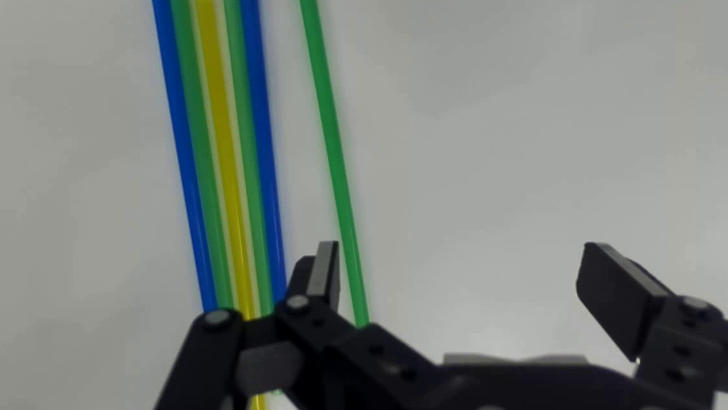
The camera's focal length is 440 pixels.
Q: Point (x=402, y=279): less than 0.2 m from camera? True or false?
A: false
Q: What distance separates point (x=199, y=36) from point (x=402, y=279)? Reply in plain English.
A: Straight line: 0.162 m.
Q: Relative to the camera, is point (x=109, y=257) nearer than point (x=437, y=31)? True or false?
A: false
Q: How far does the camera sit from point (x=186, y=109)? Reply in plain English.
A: 0.222 m, roughly.
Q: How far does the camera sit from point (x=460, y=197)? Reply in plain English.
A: It's roughly 0.229 m from the lens.
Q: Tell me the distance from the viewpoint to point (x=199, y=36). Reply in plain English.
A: Depth: 0.213 m.
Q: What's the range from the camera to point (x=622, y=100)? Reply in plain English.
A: The camera is 0.212 m from point (x=622, y=100).
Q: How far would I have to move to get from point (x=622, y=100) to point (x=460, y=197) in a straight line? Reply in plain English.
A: My estimate is 0.091 m.
